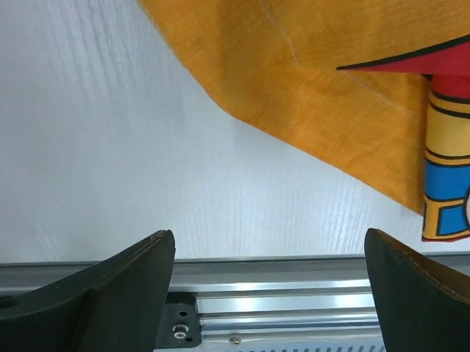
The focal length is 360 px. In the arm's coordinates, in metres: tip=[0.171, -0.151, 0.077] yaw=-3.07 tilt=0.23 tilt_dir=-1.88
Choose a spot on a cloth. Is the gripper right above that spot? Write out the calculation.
Cloth: at (334, 81)
Where the gripper would land: (259, 156)
Gap right in the picture ≈ 0.036 m
Gap up in the picture ≈ 0.044 m
Picture right, in the arm's axes = (cos(yaw), sin(yaw)) = (cos(-3.07), sin(-3.07)) = (-0.997, -0.072)
Picture up, in the arm's axes = (-sin(yaw), cos(yaw)) = (0.072, -0.997)
Move = gap right × picture right + gap up × picture up = 0.036 × (-0.997, -0.072) + 0.044 × (0.072, -0.997) = (-0.033, -0.046) m
Target = tip + move = (0.171, -0.151) + (-0.033, -0.046) = (0.138, -0.197) m
Length of the move = √((-0.033)² + (-0.046)²) = 0.057 m
Lined up (within 0.02 m)? 0.057 ≥ 0.02, so no
